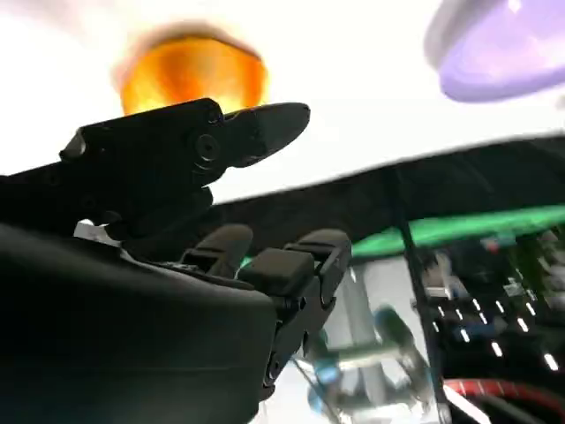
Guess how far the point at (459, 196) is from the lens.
84.2 centimetres

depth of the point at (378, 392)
152.1 centimetres

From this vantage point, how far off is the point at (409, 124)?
38.3 centimetres

